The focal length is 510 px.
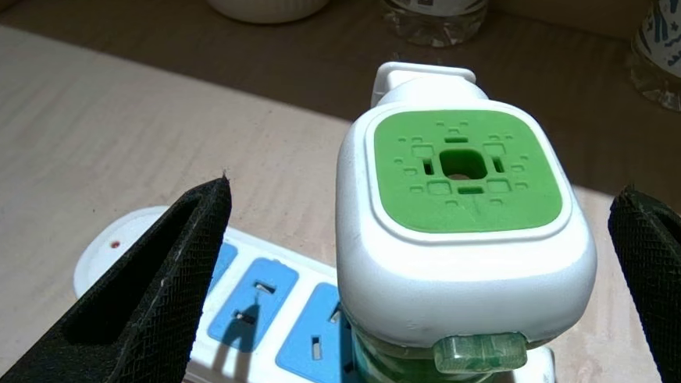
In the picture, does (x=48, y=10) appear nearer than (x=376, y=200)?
No

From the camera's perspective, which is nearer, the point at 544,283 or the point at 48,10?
the point at 544,283

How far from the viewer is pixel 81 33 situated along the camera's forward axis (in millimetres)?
330

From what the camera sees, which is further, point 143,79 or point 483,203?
point 143,79

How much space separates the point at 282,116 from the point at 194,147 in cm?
4.8

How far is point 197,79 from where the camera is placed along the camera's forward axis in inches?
11.79

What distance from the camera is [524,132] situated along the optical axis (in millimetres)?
102

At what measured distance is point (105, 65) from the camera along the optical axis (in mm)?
307

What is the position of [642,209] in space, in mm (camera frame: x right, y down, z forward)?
(60, 3, 97)

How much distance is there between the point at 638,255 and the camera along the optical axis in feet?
0.315

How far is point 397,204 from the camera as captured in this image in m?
0.091

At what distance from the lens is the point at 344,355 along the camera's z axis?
157mm

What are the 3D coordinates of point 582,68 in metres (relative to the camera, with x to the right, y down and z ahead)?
(0.151, -0.077, 0.308)

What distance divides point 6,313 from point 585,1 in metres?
0.356

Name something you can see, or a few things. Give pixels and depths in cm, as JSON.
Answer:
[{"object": "flat white power strip", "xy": [254, 334], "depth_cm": 16.3}, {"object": "pale wooden counter", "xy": [21, 130], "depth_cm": 27.2}]

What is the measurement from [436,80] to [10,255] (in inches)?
7.91

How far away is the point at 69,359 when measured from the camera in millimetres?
72

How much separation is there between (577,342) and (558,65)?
0.187m
